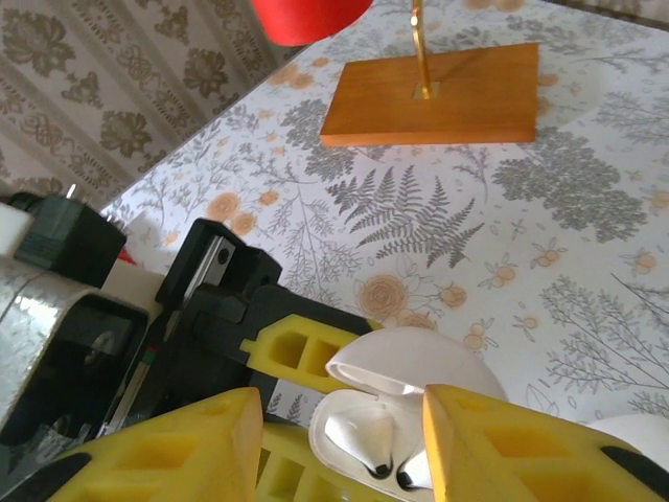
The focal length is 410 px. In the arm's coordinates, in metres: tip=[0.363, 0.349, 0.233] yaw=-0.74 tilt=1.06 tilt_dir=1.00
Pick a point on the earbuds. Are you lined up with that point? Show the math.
Earbuds: at (367, 445)
Going straight down, the gripper lands at: (359, 420)
Error right in the picture ≈ 0.001 m
Error up in the picture ≈ -0.006 m
Picture right, in the arm's axes = (cos(yaw), sin(yaw)) = (cos(-0.74), sin(-0.74)) = (0.738, -0.674)
Picture up, in the arm's axes = (-sin(yaw), cos(yaw)) = (0.674, 0.738)
Move = error right × picture right + error up × picture up = 0.001 × (0.738, -0.674) + (-0.006) × (0.674, 0.738) = (-0.003, -0.005) m
Goal = tip + move = (0.363, 0.349) + (-0.003, -0.005) = (0.360, 0.344) m
Distance to move = √((-0.003)² + (-0.005)²) = 0.006 m
Lined up (within 0.02 m)? 0.006 < 0.02, so yes
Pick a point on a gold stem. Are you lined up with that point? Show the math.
Gold stem: at (420, 49)
Going straight down, the gripper lands at: (359, 420)
Error right in the picture ≈ 0.046 m
Error up in the picture ≈ 0.349 m
Picture right, in the arm's axes = (cos(yaw), sin(yaw)) = (cos(-0.74), sin(-0.74)) = (0.738, -0.674)
Picture up, in the arm's axes = (-sin(yaw), cos(yaw)) = (0.674, 0.738)
Move = error right × picture right + error up × picture up = 0.046 × (0.738, -0.674) + 0.349 × (0.674, 0.738) = (0.269, 0.227) m
Goal = tip + move = (0.363, 0.349) + (0.269, 0.227) = (0.632, 0.576) m
Distance to move = √(0.269² + 0.227²) = 0.352 m
Lined up (within 0.02 m)? 0.352 ≥ 0.02, so no
